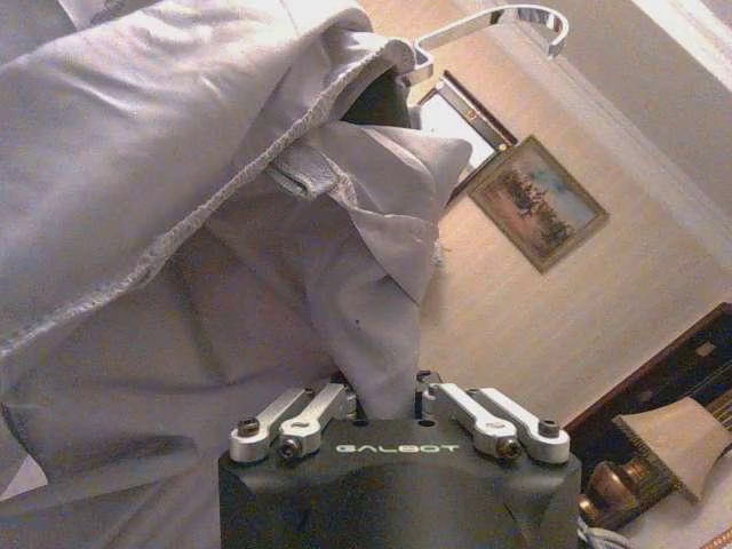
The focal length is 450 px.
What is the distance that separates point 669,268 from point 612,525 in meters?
1.947

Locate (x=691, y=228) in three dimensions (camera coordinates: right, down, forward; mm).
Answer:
(2352, -354, 3150)

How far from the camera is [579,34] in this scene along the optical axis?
283.8cm

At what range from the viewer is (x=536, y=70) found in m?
3.263

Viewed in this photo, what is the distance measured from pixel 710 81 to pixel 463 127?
1450mm

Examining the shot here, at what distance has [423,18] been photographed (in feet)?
11.084

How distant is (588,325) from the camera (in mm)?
3325

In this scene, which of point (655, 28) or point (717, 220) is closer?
point (655, 28)

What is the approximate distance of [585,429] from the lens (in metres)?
3.194

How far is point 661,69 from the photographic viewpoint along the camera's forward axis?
248.6cm

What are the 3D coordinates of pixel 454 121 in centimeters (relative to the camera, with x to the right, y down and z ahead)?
(70.1, -116.8, 333.4)

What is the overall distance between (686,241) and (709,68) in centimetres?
138.0

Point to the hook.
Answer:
(503, 16)

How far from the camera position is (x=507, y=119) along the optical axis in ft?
10.909

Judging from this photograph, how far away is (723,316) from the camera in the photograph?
9.849 ft

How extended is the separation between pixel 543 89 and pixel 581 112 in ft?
1.048

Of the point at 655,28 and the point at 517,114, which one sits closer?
the point at 655,28
